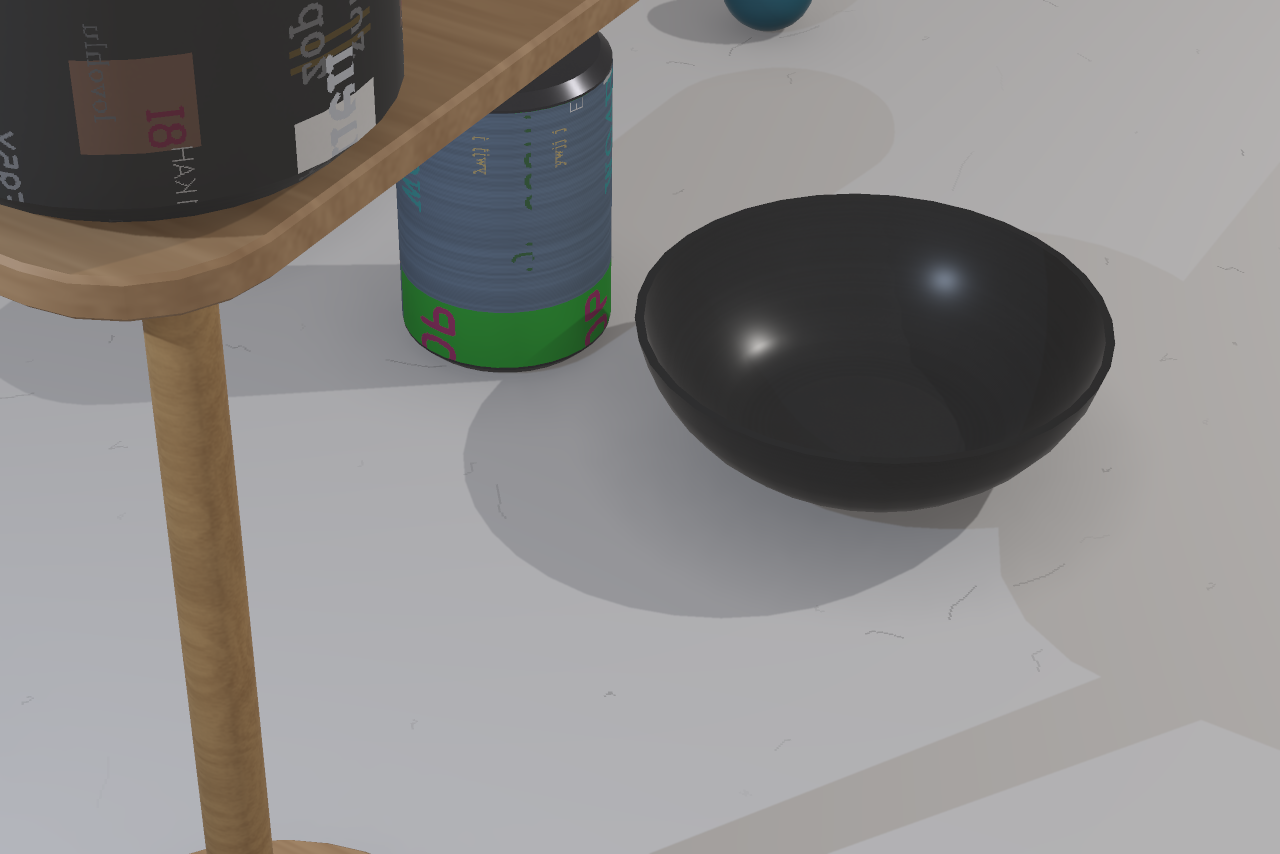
The can located at <516, 225> appears at a camera distance of 86.5 centimetres.
Looking through the camera, the spot at pixel <440, 799> is about 73.7 centimetres away.
Between the spot at pixel <789, 295> and the can located at <516, 225>, the distance is 10.5 centimetres.
Weighing the spot at pixel <1082, 741> against the bowl located at <873, 347> for camera distance, the nearer is the spot at pixel <1082, 741>.
From where the picture was taken, the spot at pixel <393, 178> is about 42.1 centimetres away.
